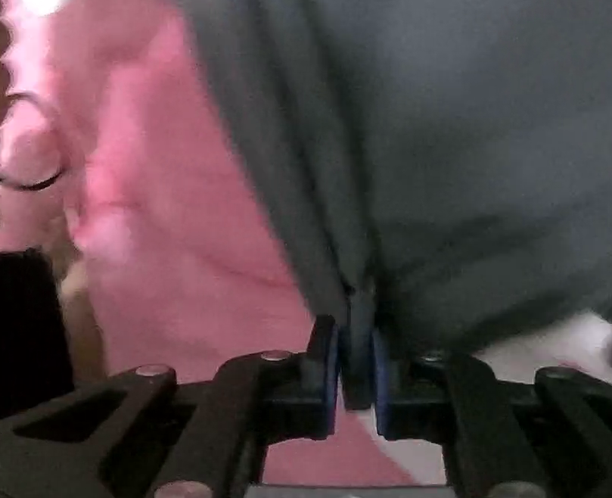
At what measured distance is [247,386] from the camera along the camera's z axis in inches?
3.56

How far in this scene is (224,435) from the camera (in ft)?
0.25

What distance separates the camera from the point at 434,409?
94 millimetres

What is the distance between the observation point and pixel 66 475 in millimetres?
64

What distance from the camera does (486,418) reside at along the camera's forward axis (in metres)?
0.08

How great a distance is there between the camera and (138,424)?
3.17 inches

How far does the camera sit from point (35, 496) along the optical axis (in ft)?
0.20

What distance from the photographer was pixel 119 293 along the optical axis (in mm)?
304

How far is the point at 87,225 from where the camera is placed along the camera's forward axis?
0.32 meters
